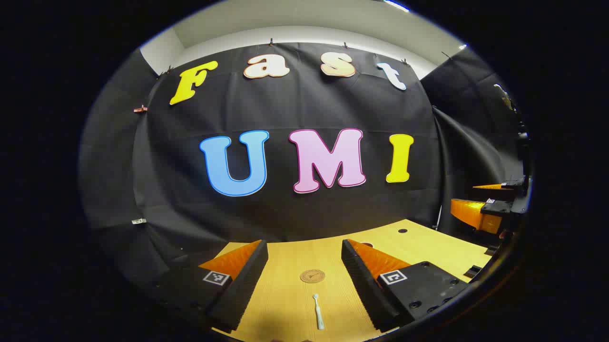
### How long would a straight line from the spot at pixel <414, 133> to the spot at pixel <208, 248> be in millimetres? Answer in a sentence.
The vector from the spot at pixel <414, 133> to the spot at pixel <208, 248> has a length of 1406 mm.

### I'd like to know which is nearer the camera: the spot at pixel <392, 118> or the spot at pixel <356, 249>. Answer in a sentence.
Of the spot at pixel <392, 118> and the spot at pixel <356, 249>, nearest the camera position is the spot at pixel <356, 249>.

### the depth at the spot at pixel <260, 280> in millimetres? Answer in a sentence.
From where the picture was taken, the spot at pixel <260, 280> is about 407 mm away.

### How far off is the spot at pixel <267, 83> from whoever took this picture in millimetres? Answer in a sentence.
As far as I can tell, the spot at pixel <267, 83> is 632 mm from the camera.

